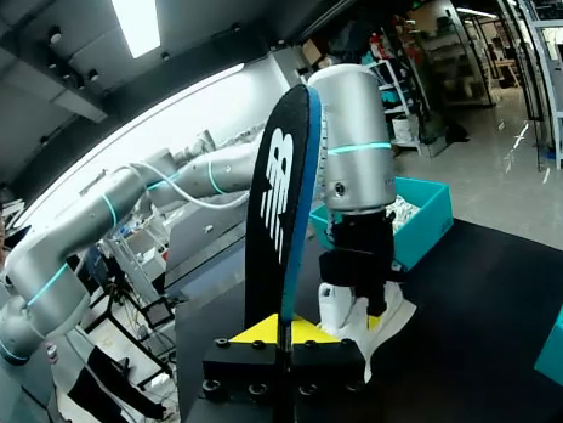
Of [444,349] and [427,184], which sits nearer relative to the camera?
[444,349]

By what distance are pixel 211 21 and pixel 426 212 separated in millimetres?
4538

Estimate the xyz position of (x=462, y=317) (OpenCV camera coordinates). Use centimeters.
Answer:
(38.1, 21.9, 40.1)

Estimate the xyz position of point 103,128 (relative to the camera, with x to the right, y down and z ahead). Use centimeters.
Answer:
(-333.5, -159.3, 375.8)

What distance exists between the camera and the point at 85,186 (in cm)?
168.4

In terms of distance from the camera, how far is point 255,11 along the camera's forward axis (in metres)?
3.626

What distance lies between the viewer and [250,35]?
424.3 cm

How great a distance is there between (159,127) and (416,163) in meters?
4.269

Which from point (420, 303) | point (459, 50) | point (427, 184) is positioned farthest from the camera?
point (459, 50)

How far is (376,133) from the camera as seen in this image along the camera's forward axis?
11.41 inches

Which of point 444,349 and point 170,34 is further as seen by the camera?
point 170,34

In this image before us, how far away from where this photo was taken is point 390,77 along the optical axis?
2865 mm

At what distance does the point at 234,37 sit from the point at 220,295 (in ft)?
16.474

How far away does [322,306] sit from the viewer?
0.366 metres

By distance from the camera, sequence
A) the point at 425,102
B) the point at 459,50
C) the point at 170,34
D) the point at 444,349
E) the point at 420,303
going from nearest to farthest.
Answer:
the point at 444,349 → the point at 420,303 → the point at 425,102 → the point at 170,34 → the point at 459,50

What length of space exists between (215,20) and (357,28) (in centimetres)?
242.7

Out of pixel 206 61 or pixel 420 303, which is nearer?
pixel 420 303

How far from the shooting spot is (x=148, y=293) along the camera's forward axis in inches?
78.38

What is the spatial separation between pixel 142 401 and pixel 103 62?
13.549ft

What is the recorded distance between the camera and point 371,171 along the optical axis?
11.53 inches

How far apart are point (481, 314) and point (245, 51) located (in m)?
5.298

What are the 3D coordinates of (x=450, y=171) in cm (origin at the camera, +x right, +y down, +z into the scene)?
(188.2, -45.9, 237.1)

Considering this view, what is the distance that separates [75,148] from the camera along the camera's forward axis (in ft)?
11.829
